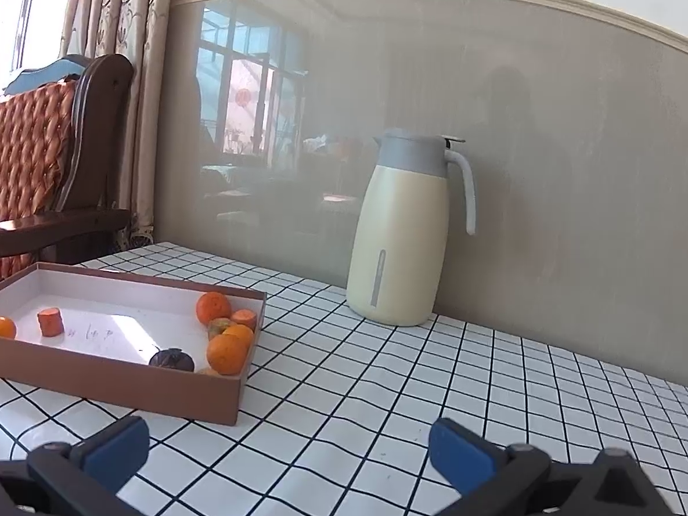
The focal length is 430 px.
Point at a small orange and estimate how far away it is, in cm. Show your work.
Position in the image: (212, 305)
Edges: (196, 313), (228, 301)
Size in pixels = √((228 - 196)² + (313 - 301)²) = 34 px
Real size ≈ 4.2 cm
Distance from the camera = focal length × real size / size in pixels = 430 × 4.2 / 34 = 53.1 cm
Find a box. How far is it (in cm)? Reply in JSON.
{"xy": [119, 318], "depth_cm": 51.0}
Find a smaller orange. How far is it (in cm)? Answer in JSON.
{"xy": [3, 325], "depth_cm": 39.7}
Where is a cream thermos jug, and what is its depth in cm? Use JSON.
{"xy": [399, 244], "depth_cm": 56.2}
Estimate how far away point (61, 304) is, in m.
0.524
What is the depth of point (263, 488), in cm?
29.4
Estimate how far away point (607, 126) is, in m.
0.482
